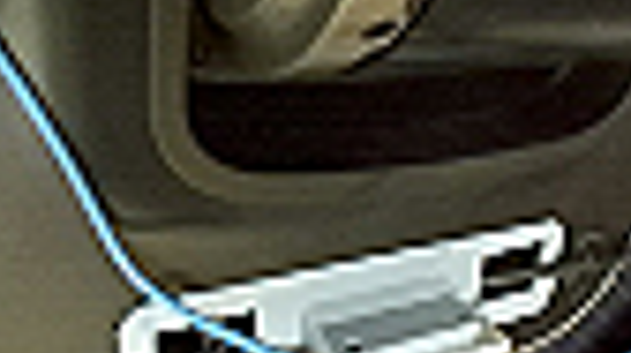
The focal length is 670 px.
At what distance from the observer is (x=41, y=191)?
0.670 feet

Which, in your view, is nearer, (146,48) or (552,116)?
(146,48)

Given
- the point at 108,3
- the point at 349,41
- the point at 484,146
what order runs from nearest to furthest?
1. the point at 349,41
2. the point at 108,3
3. the point at 484,146

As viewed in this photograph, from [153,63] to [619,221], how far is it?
27.7 cm

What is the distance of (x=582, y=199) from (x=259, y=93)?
0.176 metres

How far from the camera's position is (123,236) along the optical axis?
220mm

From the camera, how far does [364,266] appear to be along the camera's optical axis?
0.278m

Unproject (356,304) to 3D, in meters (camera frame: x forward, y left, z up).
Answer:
(0.281, -0.017, -0.054)

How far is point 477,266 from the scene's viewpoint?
31.3cm

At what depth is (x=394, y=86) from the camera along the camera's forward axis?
29.3 centimetres

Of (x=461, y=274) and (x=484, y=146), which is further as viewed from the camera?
(x=461, y=274)

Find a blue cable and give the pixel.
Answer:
(71, 176)

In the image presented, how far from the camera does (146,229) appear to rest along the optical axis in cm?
22.2

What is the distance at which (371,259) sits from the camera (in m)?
0.281

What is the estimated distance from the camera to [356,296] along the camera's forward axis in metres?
0.282

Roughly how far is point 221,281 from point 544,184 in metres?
0.160

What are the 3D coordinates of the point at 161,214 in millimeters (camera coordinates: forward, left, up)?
(222, 51, -12)

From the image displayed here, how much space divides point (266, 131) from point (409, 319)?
4.14 inches
